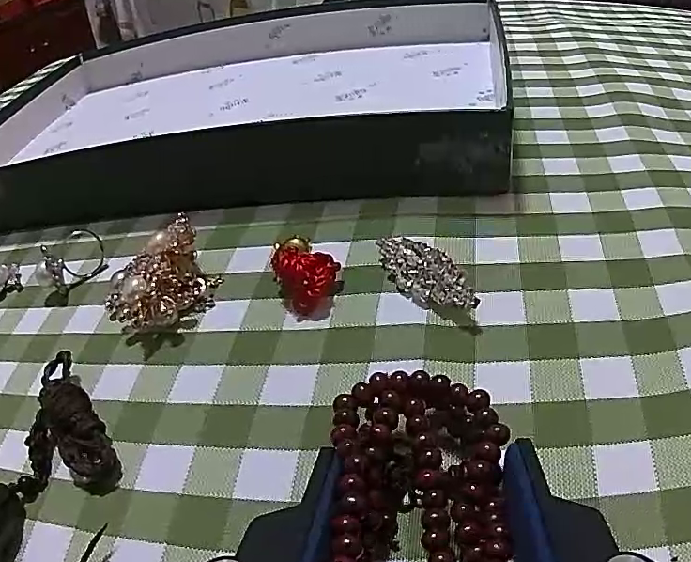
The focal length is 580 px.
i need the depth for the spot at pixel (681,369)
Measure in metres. 0.136 metres
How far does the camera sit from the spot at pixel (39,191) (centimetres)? 24.8 centimetres
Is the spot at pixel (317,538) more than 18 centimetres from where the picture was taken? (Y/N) N
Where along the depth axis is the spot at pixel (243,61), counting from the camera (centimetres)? 40.6 centimetres
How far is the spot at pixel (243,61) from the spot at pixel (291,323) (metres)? 0.296 metres
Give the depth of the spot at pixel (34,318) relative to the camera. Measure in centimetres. 20.6 centimetres
